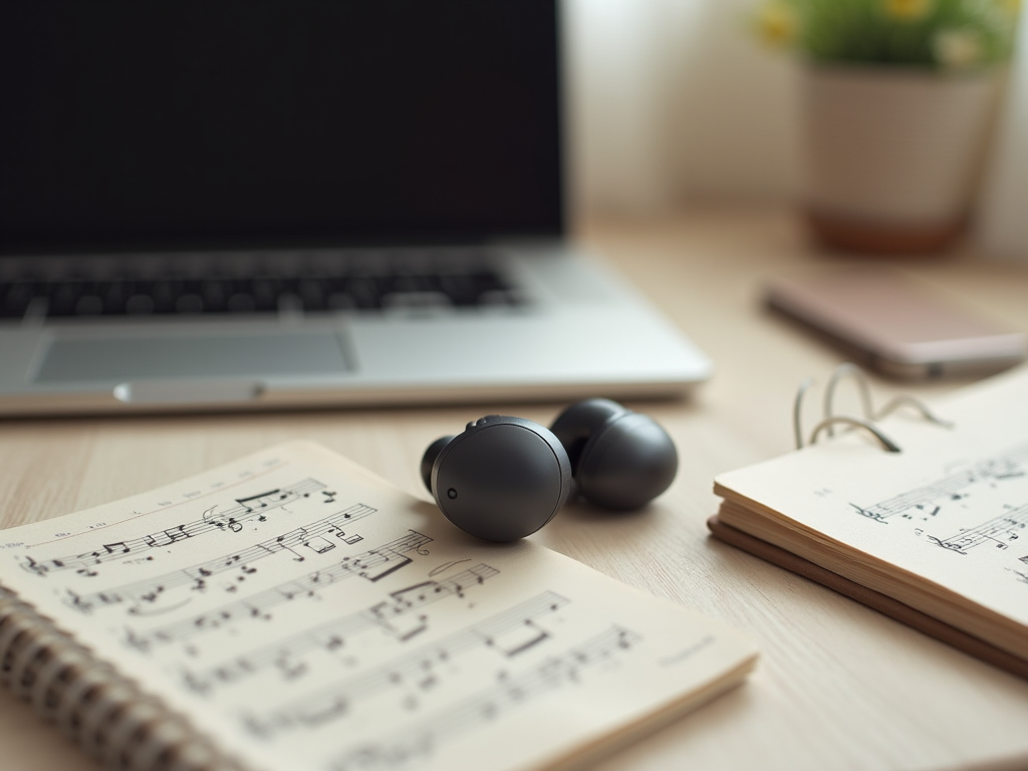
Operator: Let me know the depth of the spot at <5, 3>.
Robot: Somewhere near 25.8 inches.
Operator: What's the range from the camera to the laptop trackpad?
Robot: The camera is 22.3 inches from the laptop trackpad.
Operator: Roughly how far is the laptop trackpad located at <193, 357> from the terracotta pot base located at <882, 234> in the actual scene?
Robot: Estimated: 14.8 inches.
Operator: How far is the spot at <350, 239> from where the picture was taken?
Robot: It's roughly 27.8 inches from the lens.
